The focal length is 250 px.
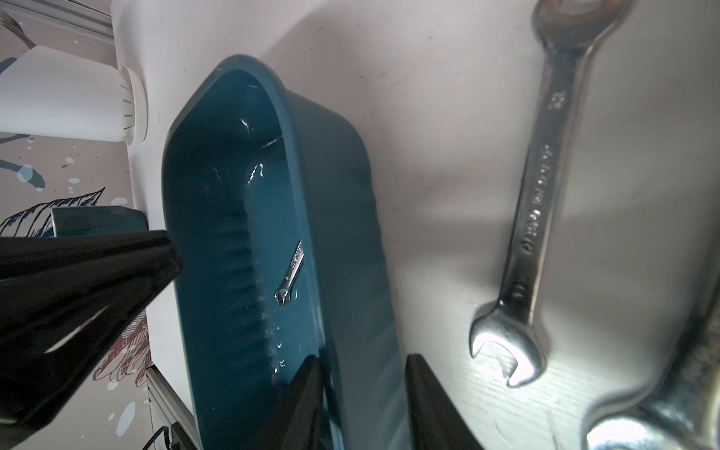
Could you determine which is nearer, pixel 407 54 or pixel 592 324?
pixel 592 324

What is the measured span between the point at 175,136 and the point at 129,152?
499mm

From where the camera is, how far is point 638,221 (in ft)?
0.277

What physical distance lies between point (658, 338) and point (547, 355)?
1.32 inches

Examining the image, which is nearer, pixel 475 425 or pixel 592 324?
pixel 592 324

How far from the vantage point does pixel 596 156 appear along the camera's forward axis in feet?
0.293

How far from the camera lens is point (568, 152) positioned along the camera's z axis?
94 mm

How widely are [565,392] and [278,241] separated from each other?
0.185m

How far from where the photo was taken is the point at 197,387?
0.188m

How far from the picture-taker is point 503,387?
115mm

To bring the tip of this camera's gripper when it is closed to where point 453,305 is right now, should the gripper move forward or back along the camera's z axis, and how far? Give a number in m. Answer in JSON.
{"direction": "forward", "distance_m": 0.031}

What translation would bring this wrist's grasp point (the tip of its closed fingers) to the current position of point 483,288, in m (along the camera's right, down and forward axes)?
(0.057, -0.023, 0.021)

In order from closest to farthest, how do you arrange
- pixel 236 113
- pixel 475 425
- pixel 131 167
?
pixel 475 425 < pixel 236 113 < pixel 131 167

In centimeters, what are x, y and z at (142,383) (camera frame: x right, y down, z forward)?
(-48.7, 33.5, 56.5)

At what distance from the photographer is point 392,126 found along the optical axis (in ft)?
0.447

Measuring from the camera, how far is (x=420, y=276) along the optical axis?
0.135m

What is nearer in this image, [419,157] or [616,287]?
[616,287]

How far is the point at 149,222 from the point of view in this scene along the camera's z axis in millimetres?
462

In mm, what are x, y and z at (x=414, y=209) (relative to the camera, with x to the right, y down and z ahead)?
(29, -7, 133)

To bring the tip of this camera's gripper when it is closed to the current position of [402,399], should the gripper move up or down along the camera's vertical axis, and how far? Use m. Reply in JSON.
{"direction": "down", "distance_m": 0.033}

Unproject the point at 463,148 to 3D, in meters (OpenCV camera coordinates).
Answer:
(0.048, -0.032, 0.116)

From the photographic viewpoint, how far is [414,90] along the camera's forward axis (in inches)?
4.99

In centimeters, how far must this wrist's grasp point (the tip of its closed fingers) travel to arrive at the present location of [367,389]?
1.4

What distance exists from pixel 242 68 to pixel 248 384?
21.6cm

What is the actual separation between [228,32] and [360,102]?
18.3cm

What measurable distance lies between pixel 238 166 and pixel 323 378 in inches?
6.57

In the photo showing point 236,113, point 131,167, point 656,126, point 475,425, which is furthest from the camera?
point 131,167
